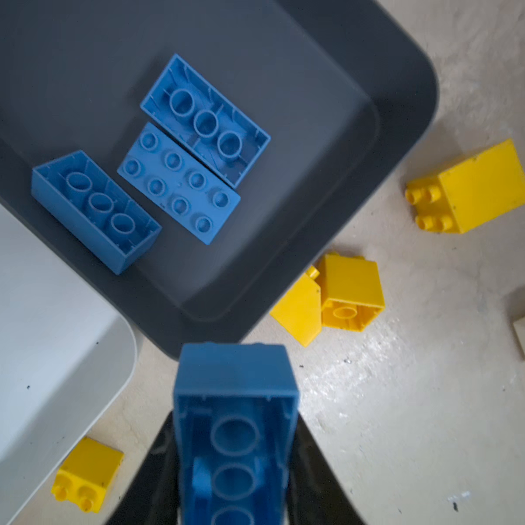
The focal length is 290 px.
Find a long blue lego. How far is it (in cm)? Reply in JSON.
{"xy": [235, 394], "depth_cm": 7.2}
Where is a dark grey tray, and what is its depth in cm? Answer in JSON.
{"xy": [22, 81], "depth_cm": 18.1}
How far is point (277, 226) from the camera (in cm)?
18.3
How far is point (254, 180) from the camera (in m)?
0.181
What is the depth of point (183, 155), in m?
0.157
